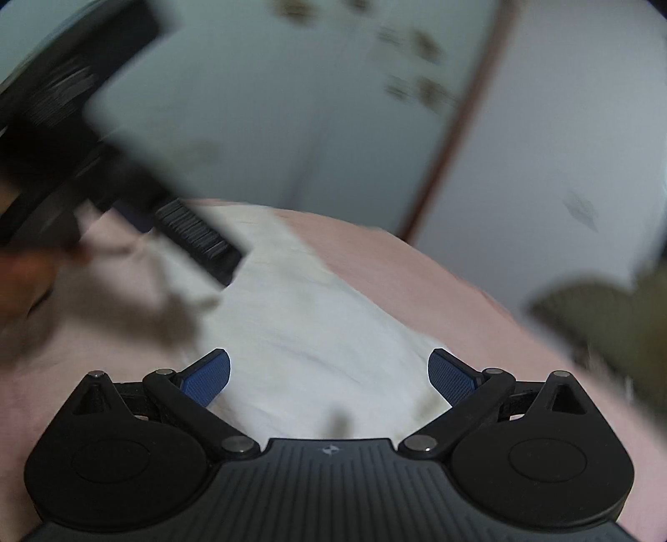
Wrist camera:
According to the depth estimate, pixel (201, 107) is 26in from the camera.
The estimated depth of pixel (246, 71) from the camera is 26in.
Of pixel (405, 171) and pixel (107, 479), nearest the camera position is pixel (107, 479).
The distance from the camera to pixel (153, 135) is 24in.
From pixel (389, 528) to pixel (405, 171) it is 61in.
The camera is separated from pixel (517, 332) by 24in.
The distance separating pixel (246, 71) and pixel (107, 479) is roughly 35in.
